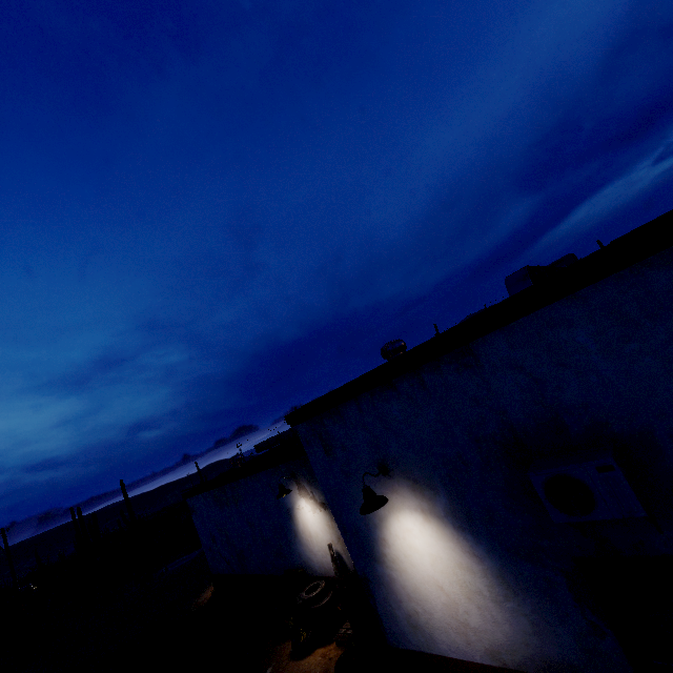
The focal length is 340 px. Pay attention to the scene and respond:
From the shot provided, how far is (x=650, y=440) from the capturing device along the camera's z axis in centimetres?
317

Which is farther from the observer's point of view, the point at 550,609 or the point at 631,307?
the point at 550,609

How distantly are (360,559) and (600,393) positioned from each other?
4761 mm

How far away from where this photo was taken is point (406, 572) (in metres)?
5.28

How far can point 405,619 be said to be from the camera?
544 centimetres

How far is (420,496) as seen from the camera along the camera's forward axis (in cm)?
491

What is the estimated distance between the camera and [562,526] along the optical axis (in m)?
3.76

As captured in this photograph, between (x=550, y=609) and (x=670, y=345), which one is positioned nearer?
(x=670, y=345)

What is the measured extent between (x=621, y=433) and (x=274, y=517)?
9.60m

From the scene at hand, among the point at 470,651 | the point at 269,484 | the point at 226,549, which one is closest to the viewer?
the point at 470,651

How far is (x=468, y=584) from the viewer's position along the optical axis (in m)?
4.62

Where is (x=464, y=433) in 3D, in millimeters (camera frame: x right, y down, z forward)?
(1645, 1252, 4332)

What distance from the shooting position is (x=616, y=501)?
3.06 m

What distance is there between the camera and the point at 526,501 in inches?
156

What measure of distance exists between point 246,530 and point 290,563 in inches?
87.7

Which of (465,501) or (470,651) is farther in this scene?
(470,651)

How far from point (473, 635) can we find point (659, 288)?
4.99m

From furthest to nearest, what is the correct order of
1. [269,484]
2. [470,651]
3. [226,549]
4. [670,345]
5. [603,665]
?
[226,549] → [269,484] → [470,651] → [603,665] → [670,345]

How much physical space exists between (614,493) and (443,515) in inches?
87.8

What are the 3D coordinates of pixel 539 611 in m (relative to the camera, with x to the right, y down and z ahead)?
(2.45, 3.31, 4.05)

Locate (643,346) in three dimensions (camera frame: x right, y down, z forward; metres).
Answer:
(2.83, 0.09, 3.10)

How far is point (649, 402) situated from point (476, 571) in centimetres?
306

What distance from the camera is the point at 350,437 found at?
5617 mm
